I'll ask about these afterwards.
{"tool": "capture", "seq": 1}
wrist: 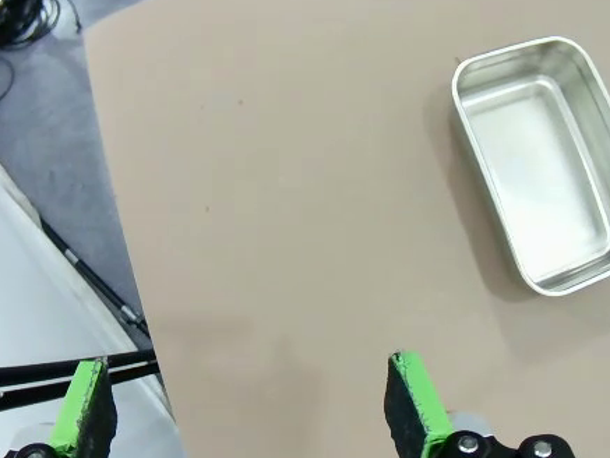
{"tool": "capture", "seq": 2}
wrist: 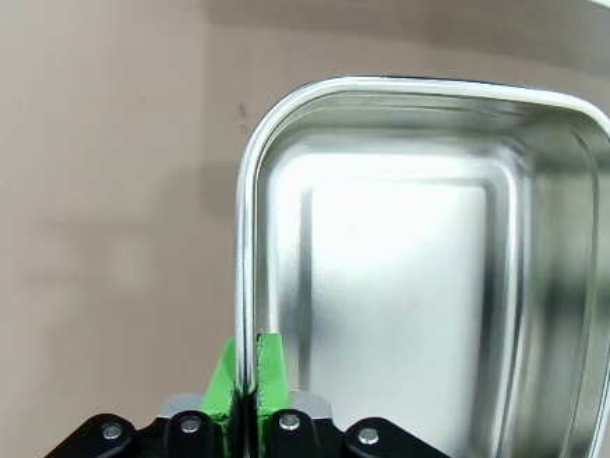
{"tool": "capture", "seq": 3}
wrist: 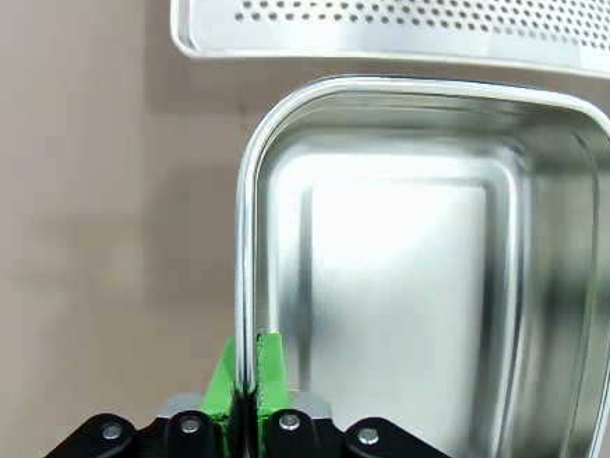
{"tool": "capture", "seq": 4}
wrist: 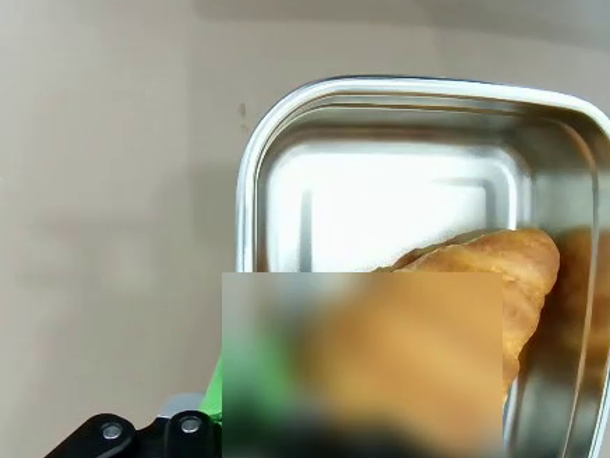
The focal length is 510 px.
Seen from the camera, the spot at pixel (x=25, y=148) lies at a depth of 32.1 centimetres.
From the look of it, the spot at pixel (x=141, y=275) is 33.2 centimetres from the camera.
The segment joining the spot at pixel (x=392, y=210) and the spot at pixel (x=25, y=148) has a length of 26.7 centimetres.
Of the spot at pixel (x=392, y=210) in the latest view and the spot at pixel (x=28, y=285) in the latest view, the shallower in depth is the spot at pixel (x=392, y=210) in the latest view.
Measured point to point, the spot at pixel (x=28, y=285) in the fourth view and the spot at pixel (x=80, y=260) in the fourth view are 4.3 centimetres apart.
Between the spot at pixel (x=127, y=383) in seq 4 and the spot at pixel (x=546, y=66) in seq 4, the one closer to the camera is the spot at pixel (x=127, y=383) in seq 4.
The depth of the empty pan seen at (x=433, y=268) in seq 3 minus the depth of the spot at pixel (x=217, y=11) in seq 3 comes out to 3.1 centimetres.
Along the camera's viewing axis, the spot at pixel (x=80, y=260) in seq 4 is 32.5 centimetres out.
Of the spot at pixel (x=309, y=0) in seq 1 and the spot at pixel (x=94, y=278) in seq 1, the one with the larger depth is the spot at pixel (x=94, y=278) in seq 1.
